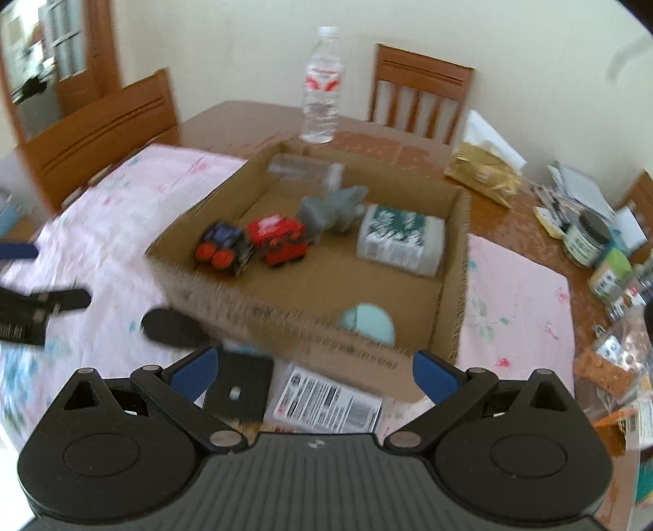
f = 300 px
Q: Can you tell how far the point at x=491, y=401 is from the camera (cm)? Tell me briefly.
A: The camera sees the point at x=491, y=401 at a depth of 7.8 cm.
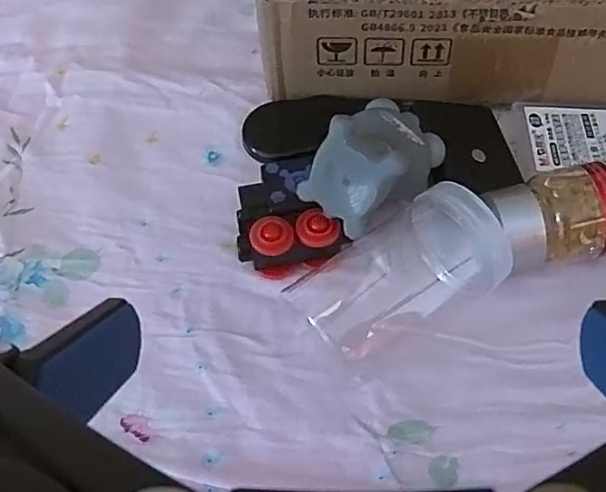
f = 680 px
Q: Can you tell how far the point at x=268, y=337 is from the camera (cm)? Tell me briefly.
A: The camera sees the point at x=268, y=337 at a depth of 30.5 cm.
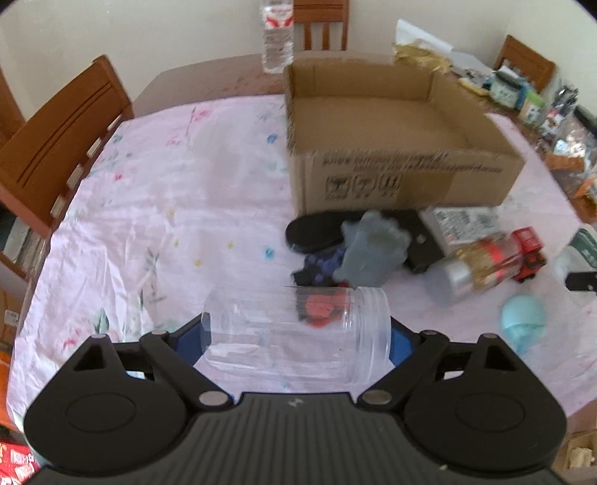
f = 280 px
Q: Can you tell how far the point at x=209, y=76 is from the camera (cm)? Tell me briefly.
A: The camera sees the point at x=209, y=76 at a depth of 50.7 cm.
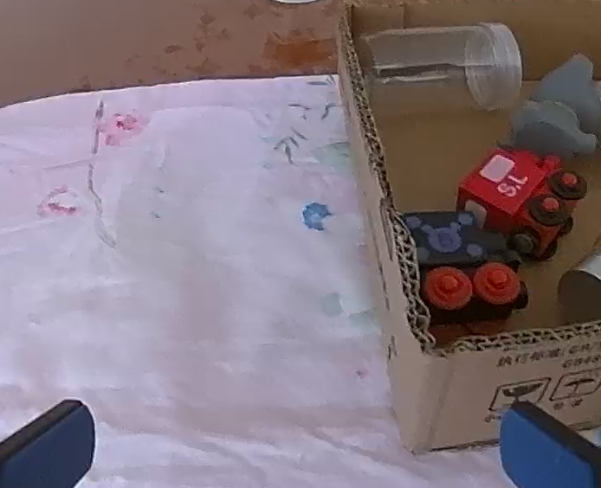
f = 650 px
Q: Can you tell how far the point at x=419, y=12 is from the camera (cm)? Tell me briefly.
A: The camera sees the point at x=419, y=12 at a depth of 36.9 cm.
